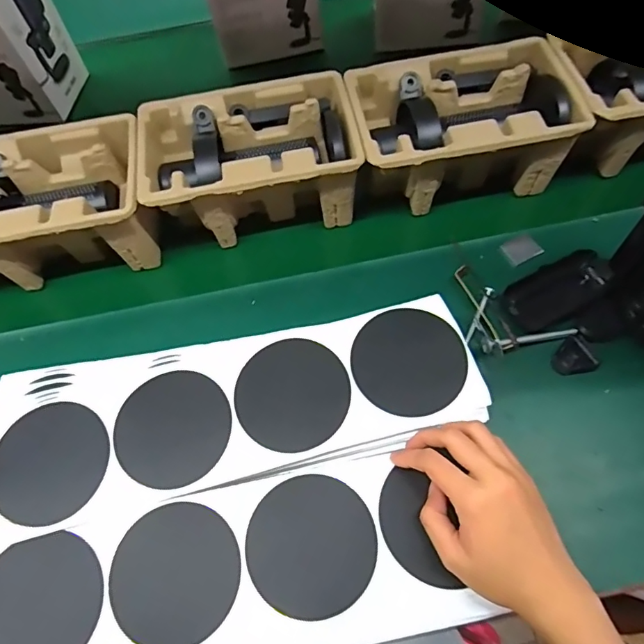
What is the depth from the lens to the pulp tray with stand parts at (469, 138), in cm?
54.2
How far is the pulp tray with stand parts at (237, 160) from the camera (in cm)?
54.0
